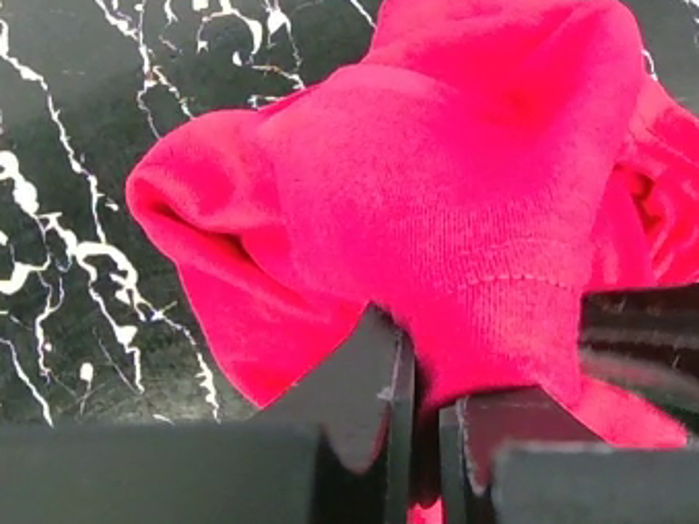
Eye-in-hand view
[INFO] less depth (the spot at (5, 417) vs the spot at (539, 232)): spot at (539, 232)
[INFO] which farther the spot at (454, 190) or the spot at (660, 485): spot at (454, 190)
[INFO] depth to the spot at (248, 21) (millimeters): 353
